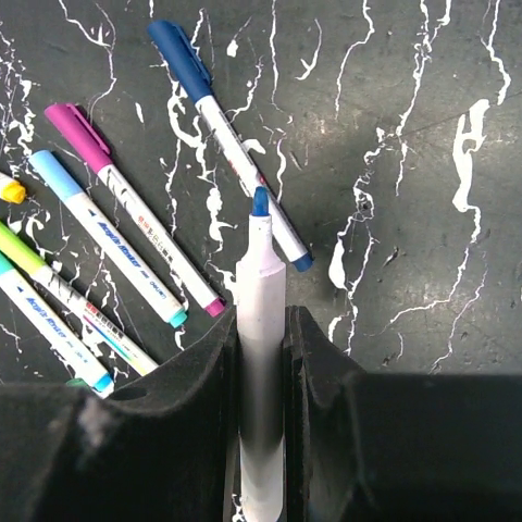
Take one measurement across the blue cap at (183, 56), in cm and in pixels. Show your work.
True size ≈ 1.5 cm
Edge pixels: (169, 65), (195, 50)
Size in pixels = √((195 − 169)² + (65 − 50)²) = 30 px
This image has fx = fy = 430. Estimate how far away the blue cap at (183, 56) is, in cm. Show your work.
Distance = focal length × true size ÷ size in pixels = 430 × 1.5 ÷ 30 = 21.5 cm
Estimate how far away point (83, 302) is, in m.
0.255
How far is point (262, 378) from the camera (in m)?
0.119
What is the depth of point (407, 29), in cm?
19.5
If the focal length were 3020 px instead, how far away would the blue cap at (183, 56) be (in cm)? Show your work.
Distance = focal length × true size ÷ size in pixels = 3020 × 1.5 ÷ 30 = 151.0 cm
